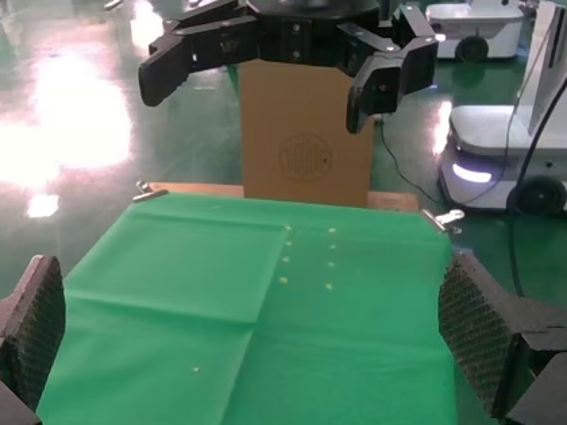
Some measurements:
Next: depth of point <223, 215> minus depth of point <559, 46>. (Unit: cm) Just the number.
-143.3
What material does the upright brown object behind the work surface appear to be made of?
Cardboard.
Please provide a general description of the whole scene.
A creased green sheet is spread over a work surface and clipped at its far corners, with several small pale marks on it. Dark gripper parts enter from the top and both sides of the image. Behind the surface stand a brown box and white wheeled machines on a glossy green floor.
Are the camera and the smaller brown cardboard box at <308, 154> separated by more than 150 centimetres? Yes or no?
Yes
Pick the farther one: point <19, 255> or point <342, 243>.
point <19, 255>
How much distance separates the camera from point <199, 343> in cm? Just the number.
83.6
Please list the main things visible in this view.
The view shows a green cloth held by metal clips, a brown box, black gripper parts, white wheeled machines, cables and a shiny floor.
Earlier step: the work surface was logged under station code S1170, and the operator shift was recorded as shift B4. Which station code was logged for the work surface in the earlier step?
The station code logged for the work surface was S1170.
